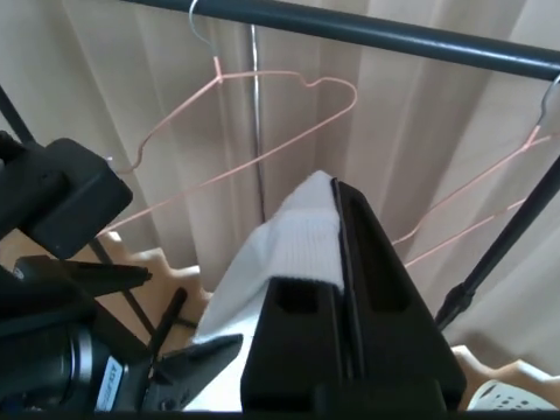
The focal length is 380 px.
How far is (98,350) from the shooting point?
0.234 m

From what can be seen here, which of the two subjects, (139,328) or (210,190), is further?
(139,328)

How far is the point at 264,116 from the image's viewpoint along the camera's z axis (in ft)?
2.492

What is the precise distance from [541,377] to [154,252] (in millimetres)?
1492

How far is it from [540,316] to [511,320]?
8.1 centimetres

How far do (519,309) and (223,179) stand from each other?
0.882 metres

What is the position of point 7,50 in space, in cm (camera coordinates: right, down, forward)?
(-62.9, -36.9, 90.4)

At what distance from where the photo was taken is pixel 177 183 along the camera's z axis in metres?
1.069

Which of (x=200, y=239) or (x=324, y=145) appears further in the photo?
(x=200, y=239)

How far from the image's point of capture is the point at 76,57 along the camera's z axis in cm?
83.8

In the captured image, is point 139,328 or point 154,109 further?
point 139,328

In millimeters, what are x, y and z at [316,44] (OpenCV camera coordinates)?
(62, -277, 633)

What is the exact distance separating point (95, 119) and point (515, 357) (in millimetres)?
1473

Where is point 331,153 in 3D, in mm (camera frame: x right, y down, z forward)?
(112, -120, 807)

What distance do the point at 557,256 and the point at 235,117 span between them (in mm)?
765

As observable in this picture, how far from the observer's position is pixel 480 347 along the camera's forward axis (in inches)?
49.22

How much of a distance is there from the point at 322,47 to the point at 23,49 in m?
0.697

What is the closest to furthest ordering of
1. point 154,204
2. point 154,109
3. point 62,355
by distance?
point 62,355
point 154,109
point 154,204

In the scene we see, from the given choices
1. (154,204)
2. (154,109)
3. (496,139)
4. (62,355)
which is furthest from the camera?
(154,204)

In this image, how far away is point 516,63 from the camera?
0.929 feet

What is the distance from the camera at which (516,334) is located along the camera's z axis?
1.112m

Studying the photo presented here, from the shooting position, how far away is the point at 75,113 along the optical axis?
990mm

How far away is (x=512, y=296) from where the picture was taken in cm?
97.3
